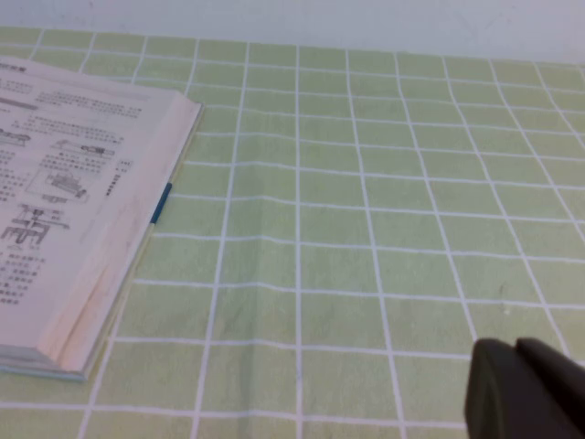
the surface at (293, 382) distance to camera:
27.7 cm
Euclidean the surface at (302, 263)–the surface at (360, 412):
10.1 cm
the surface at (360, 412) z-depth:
26.8 cm
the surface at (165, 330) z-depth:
29.4 cm
